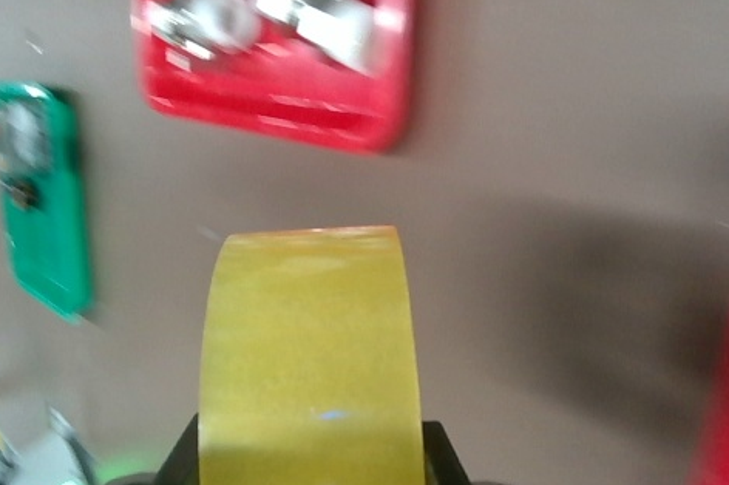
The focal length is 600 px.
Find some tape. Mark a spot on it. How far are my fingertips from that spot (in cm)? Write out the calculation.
Where the fingertips would meet: at (324, 448), depth: about 16.4 cm
Tape: at (309, 414), depth: about 12.8 cm
Ahead = object depth - fingertip depth = 12.8 - 16.4 = -3.6 cm
Right of the fingertips: about -0.1 cm
Down from the fingertips: about -2.0 cm
Distance = sqrt(ahead^2 + right^2 + down^2) = sqrt((-3.6)^2 + (-0.1)^2 + (-2.0)^2) = 4.1 cm
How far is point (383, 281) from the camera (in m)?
0.144
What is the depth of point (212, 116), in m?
0.517
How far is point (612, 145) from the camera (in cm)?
31.1
